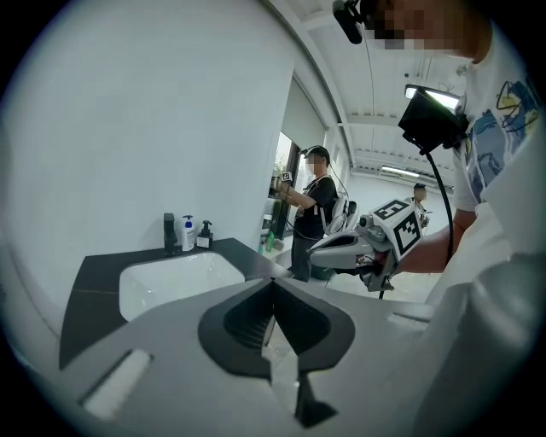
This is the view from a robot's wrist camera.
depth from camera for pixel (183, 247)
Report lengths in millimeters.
Around 518 millimetres
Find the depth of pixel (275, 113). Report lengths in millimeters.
Around 802 millimetres
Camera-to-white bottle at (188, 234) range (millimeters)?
Around 518 millimetres
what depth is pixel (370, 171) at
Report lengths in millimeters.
Around 3491 millimetres
